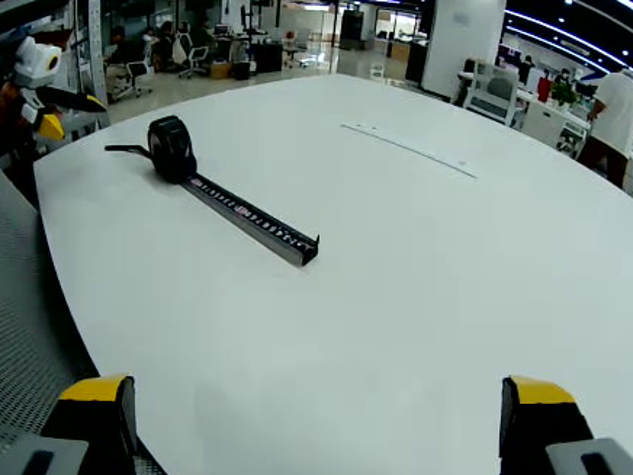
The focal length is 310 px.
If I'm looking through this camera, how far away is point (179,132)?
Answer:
37.7 cm.
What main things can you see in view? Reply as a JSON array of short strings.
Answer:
["tape measure", "white table", "gripper fingers with yellow tips", "office chairs", "desks", "people", "plant", "pillar"]
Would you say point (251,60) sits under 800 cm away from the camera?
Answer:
Yep.
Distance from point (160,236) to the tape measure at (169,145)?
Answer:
13.7 cm.
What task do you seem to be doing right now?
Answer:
Probably handling or retracting an extended tape measure
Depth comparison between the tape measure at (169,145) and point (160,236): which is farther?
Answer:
The tape measure at (169,145).
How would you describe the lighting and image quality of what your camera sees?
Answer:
Brightly lit tabletop, darker and slightly soft background
